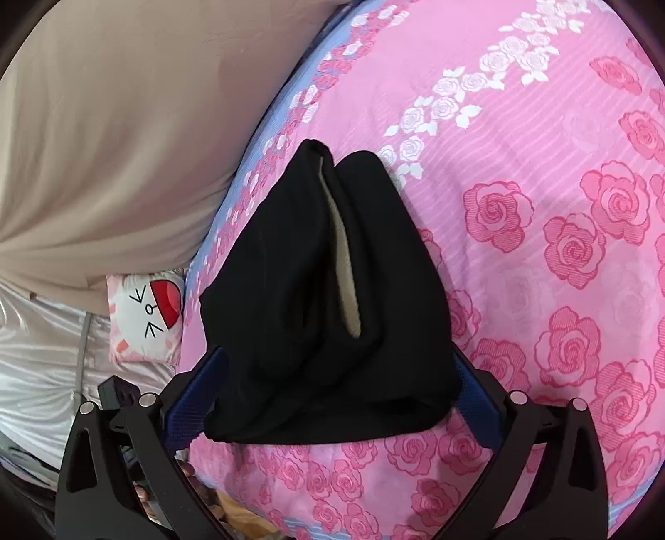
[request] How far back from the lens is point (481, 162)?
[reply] ~10.7 cm
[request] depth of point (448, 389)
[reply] ~8.4 cm
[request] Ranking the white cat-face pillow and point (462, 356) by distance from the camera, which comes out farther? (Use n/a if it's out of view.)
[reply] the white cat-face pillow
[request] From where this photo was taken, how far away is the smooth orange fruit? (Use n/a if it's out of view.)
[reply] n/a
